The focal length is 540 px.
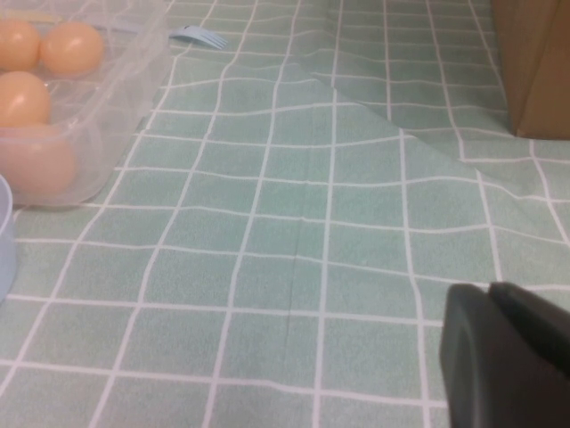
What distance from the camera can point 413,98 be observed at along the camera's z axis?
44.3 centimetres

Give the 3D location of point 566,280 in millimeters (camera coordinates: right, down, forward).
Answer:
(155, 32, 292)

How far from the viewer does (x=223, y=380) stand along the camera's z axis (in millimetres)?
248

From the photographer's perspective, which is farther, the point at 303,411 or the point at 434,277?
the point at 434,277

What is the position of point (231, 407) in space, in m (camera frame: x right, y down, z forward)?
(-0.021, 0.083, 0.238)

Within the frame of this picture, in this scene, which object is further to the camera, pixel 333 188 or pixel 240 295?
pixel 333 188

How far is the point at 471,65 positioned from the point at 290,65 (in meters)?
0.16

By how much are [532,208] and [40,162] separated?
0.968 ft

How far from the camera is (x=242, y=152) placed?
386 millimetres

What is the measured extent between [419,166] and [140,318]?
0.21m

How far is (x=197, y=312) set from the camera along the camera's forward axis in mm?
277

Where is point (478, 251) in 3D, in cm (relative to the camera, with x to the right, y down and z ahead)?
(11.4, 1.8, 30.8)

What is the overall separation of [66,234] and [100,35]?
0.22 metres

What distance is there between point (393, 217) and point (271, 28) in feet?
0.99

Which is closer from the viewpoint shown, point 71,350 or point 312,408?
point 312,408

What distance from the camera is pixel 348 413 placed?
9.28 inches

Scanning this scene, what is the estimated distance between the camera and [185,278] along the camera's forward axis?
11.60 inches

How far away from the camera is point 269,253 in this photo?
308 mm

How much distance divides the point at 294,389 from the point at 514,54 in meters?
0.34

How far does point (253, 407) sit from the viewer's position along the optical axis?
0.781 feet

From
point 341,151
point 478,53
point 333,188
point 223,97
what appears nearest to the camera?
point 333,188

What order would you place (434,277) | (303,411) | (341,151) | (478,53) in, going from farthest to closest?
(478,53) → (341,151) → (434,277) → (303,411)

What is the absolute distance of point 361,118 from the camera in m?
0.41
